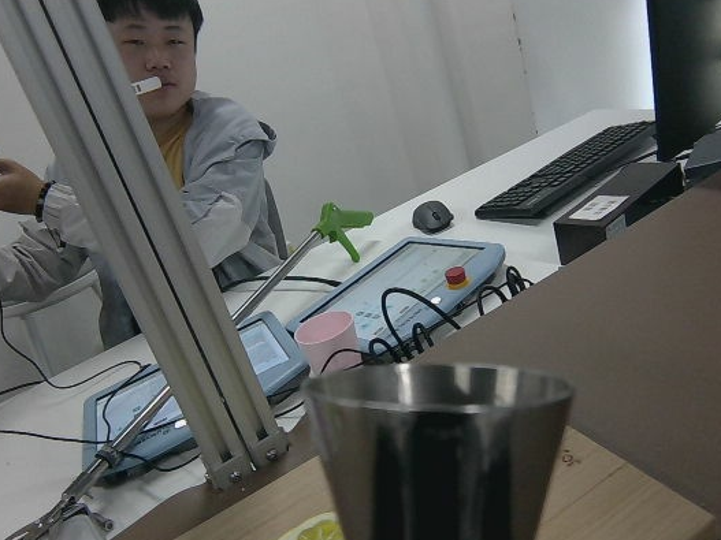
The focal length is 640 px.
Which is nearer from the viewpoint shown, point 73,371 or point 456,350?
point 456,350

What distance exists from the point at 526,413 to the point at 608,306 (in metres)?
0.470

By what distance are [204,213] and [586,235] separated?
1.946 ft

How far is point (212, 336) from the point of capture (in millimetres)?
519

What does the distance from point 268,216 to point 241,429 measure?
0.722 m

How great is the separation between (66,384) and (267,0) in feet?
4.776

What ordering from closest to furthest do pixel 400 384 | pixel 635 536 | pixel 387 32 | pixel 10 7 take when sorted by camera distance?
pixel 400 384, pixel 635 536, pixel 10 7, pixel 387 32

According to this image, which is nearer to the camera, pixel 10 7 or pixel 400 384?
pixel 400 384

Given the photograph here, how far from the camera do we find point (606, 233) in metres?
0.778

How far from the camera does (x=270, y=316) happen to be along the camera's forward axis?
956mm

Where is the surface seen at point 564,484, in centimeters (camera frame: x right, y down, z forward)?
(13.4, 14.1, 41.4)

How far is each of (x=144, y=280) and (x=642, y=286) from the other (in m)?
0.461

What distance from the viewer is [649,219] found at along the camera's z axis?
0.753 meters

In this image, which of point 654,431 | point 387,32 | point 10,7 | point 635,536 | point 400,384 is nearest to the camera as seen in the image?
point 400,384

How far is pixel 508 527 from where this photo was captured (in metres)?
0.177

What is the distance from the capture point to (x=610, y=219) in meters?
0.790

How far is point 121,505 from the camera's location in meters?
0.684

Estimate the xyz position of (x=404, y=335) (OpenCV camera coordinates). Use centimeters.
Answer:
(5.6, 8.4, 80.8)

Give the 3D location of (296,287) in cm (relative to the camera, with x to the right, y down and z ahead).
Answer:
(-10.7, 3.0, 106.5)

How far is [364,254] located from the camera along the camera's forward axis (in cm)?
111.6

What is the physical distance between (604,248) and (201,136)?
0.699 m

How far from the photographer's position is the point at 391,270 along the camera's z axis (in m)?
1.003

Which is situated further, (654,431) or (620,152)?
(620,152)
